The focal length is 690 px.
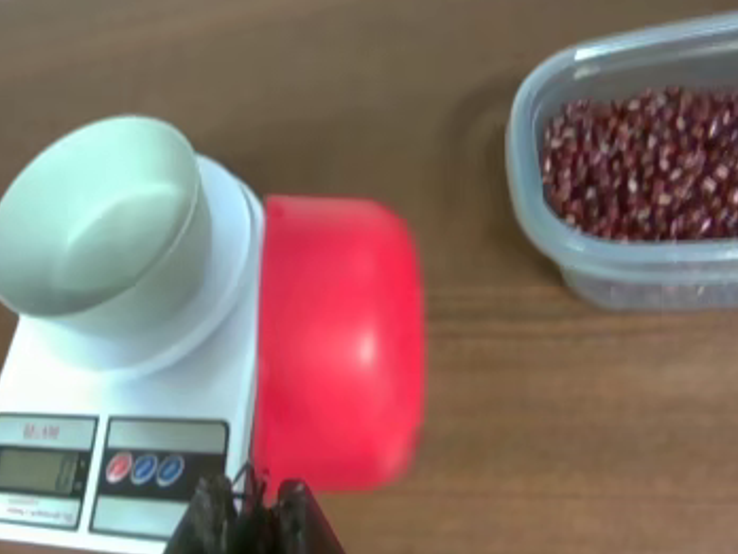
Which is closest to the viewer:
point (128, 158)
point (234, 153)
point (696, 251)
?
point (696, 251)

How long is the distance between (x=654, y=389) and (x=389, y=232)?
23.7cm

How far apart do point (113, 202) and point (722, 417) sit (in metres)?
0.315

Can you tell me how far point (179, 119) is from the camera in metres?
0.468

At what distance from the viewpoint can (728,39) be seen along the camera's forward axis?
311 millimetres

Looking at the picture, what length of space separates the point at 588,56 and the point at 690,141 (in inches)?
2.19

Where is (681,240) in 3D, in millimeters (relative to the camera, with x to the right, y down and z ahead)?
(122, -15, 292)

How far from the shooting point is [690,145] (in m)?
0.309

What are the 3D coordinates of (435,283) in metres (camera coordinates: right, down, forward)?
(0.033, 0.003, 0.362)

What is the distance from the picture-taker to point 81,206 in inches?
14.76

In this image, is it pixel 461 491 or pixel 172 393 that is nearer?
pixel 461 491

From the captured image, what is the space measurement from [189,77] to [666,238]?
1.126ft

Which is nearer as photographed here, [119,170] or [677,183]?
[677,183]

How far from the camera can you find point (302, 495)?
8.5cm

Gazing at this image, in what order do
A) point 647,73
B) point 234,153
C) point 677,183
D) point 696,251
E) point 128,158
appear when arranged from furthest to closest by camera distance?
point 234,153
point 128,158
point 647,73
point 677,183
point 696,251

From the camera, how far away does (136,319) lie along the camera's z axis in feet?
1.038

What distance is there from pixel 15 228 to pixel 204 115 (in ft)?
0.544

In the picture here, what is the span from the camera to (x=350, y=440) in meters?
0.107

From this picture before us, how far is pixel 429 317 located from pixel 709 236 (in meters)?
0.125

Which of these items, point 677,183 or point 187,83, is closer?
point 677,183

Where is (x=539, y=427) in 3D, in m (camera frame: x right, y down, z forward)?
(0.073, 0.065, 0.316)

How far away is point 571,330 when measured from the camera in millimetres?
335

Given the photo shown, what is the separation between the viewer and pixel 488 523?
300 mm
